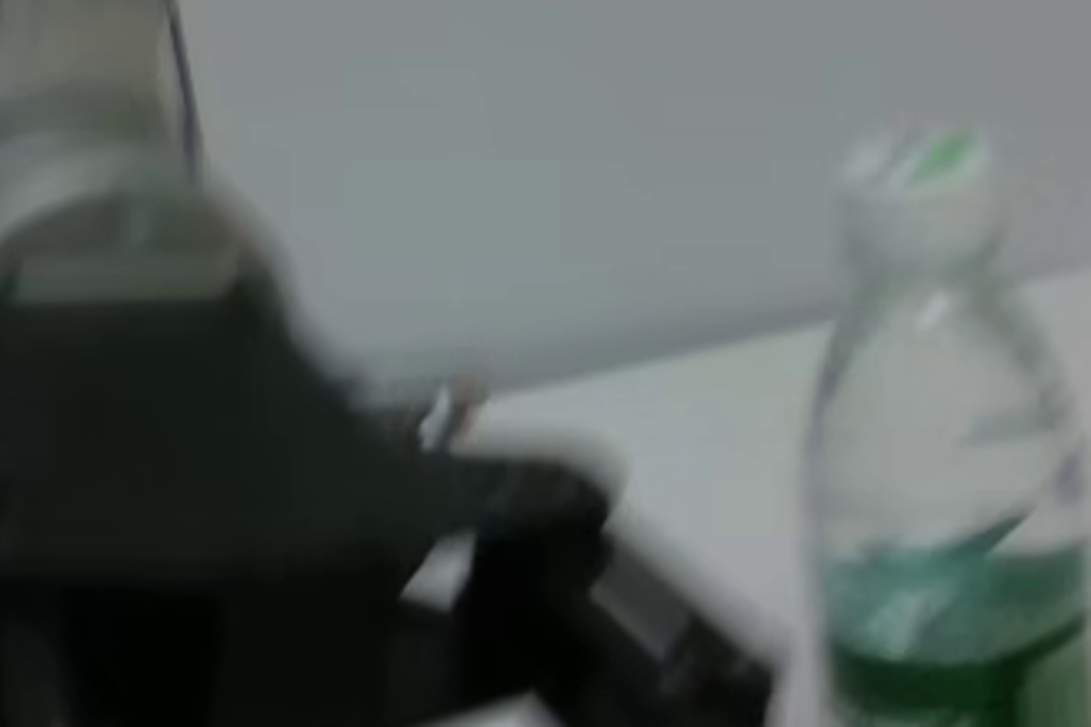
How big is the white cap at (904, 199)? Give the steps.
Real size ~ 3.2 cm
Edges: (841, 206), (997, 191)
Size in the image = sqrt((997 - 841)**2 + (206 - 191)**2) = 157 px
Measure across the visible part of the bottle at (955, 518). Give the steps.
Real size ~ 5.6 cm
Edges: (812, 522), (1086, 516)
Size in the image = sqrt((1086 - 812)**2 + (522 - 516)**2) = 274 px
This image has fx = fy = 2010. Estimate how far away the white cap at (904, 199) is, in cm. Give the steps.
Depth = focal length * real size / size in the image = 2010 * 3.2 / 157 = 41.0 cm
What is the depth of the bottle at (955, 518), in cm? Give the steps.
Depth = focal length * real size / size in the image = 2010 * 5.6 / 274 = 41.1 cm
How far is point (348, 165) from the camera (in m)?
0.805
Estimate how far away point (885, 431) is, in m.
0.423
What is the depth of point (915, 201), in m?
0.411
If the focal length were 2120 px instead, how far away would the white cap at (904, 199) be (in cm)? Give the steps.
Depth = focal length * real size / size in the image = 2120 * 3.2 / 157 = 43.2 cm
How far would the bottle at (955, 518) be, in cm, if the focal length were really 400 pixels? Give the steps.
Depth = focal length * real size / size in the image = 400 * 5.6 / 274 = 8.2 cm
